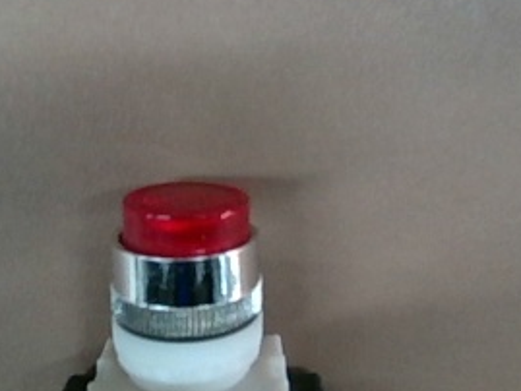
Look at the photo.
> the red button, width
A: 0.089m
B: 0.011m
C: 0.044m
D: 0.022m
D
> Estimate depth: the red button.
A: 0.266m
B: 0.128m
B
